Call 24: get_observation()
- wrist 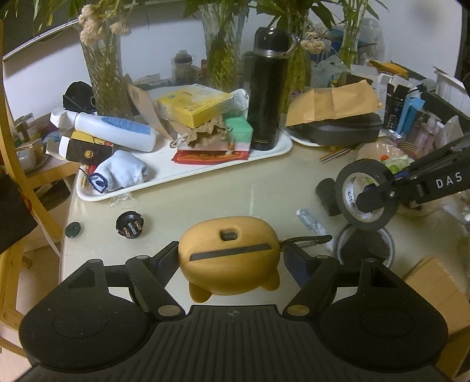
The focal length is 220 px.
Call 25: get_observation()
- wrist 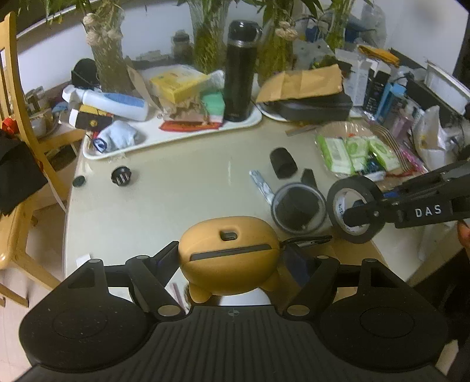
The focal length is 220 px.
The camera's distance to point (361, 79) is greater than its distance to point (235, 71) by 122 millimeters.
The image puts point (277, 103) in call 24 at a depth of 378 millimeters.
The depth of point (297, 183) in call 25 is 344 millimeters.
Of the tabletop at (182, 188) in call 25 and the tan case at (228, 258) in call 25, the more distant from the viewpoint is the tabletop.
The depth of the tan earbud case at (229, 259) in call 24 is 125 millimeters.
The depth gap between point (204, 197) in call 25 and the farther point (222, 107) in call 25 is 81 millimeters.
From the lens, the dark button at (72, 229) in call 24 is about 273 millimeters away.
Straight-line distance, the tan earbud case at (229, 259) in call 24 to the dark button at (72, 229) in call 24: 290 millimeters.
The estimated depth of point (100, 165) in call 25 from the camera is 401 millimeters.
